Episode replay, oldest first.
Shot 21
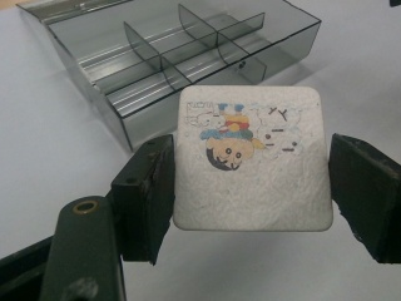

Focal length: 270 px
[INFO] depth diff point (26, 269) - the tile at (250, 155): -1.0 inches
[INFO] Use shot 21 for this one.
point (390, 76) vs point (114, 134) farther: Point (390, 76)
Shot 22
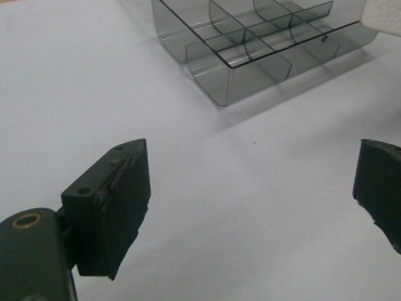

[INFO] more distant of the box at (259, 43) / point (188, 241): The box at (259, 43)
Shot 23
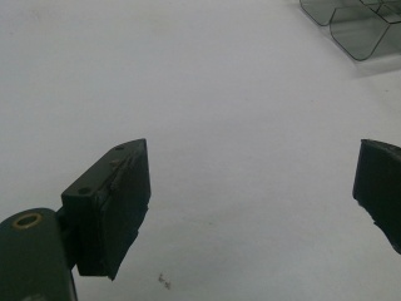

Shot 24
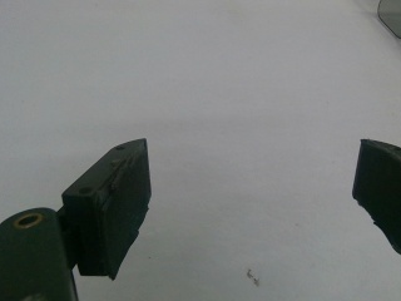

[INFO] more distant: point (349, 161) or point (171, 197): Point (349, 161)
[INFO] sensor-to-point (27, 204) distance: 5.5 inches
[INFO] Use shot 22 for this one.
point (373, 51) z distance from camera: 10.5 inches
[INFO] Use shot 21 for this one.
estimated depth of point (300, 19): 9.0 inches
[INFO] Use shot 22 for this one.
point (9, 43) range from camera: 10.3 inches
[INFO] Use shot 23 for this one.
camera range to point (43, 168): 6.8 inches
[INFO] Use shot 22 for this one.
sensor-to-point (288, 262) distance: 5.8 inches
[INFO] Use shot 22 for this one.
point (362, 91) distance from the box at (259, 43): 4.1 inches
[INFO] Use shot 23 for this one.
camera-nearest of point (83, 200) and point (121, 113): Point (83, 200)
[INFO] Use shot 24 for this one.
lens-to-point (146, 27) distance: 9.0 inches
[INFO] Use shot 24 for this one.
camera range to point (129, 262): 5.0 inches
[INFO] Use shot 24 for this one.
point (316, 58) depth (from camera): 9.1 inches
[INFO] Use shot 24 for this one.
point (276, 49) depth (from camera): 9.1 inches
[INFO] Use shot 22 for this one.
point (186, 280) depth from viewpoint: 5.6 inches
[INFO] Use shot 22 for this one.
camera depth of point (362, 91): 9.1 inches
